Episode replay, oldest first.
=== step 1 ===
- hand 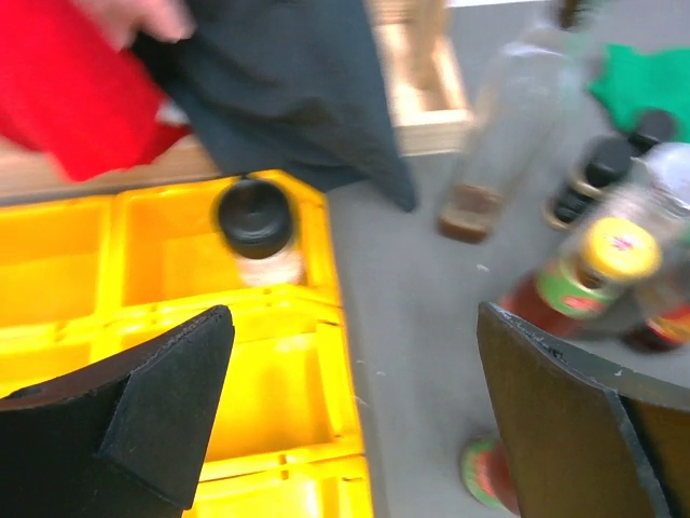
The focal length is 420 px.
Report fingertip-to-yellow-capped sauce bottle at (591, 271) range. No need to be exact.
~0.16 m
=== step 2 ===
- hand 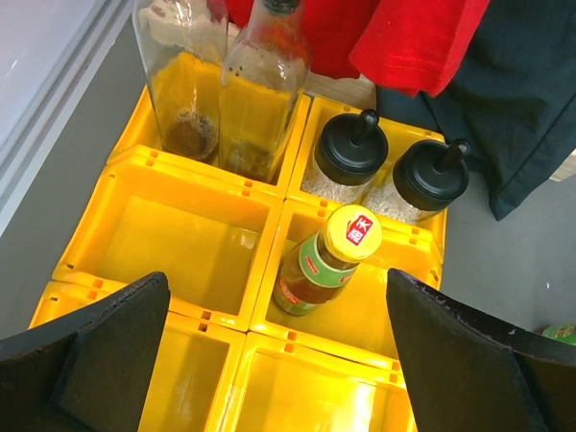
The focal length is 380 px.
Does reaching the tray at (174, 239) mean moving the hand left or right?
left
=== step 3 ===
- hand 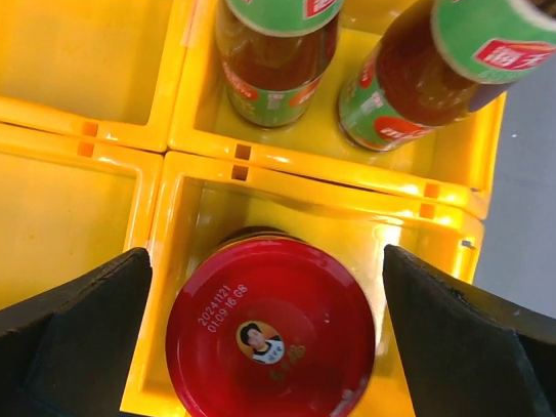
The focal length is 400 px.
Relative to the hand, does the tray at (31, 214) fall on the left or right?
left
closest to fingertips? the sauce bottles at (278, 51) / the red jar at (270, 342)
the red jar
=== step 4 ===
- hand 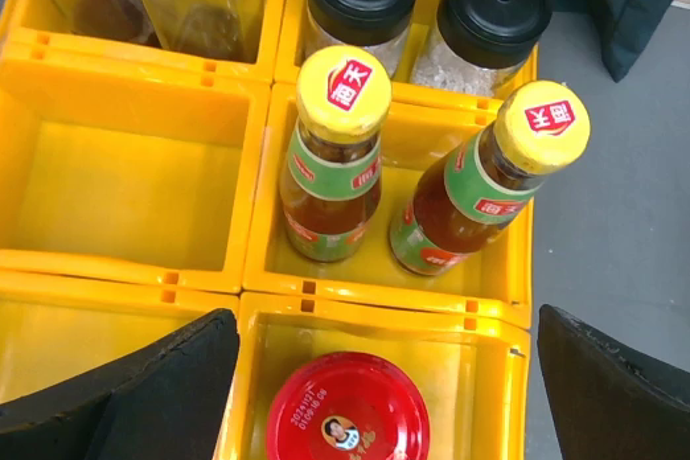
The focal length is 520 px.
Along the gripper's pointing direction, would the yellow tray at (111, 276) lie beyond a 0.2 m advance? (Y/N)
N
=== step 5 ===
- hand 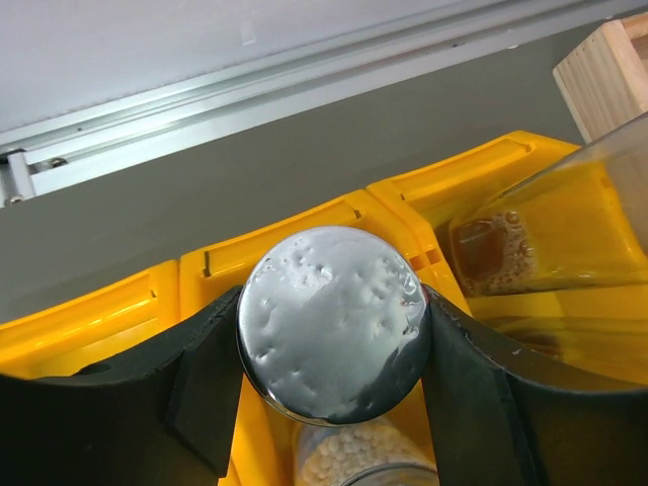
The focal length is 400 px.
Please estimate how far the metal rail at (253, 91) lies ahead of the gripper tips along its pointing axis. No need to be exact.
~0.21 m
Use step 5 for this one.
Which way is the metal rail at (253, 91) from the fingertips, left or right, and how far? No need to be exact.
left 0.06 m
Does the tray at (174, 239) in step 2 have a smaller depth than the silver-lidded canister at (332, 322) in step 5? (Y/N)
N
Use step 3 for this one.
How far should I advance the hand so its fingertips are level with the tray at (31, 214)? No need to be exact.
~0.07 m
